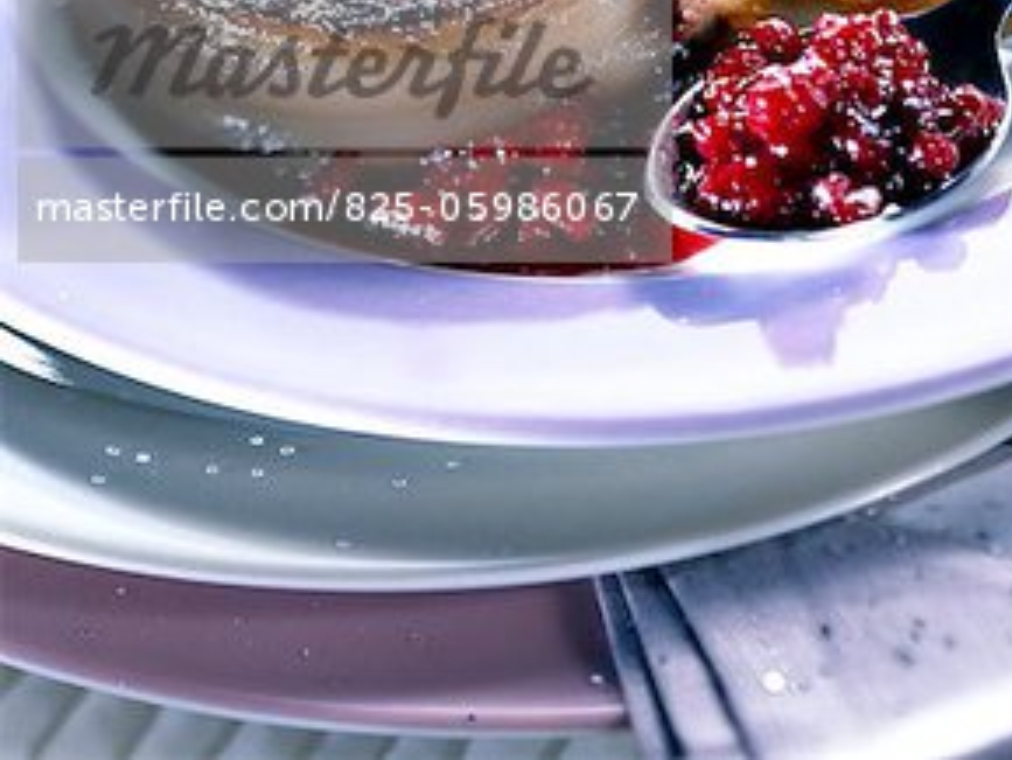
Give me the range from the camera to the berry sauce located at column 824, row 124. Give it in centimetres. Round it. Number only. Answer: 46
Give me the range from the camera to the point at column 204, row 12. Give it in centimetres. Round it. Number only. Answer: 48
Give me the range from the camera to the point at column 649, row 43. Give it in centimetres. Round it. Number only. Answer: 49
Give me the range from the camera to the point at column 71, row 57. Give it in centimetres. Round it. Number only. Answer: 49
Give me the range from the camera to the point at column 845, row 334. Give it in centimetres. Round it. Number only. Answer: 44
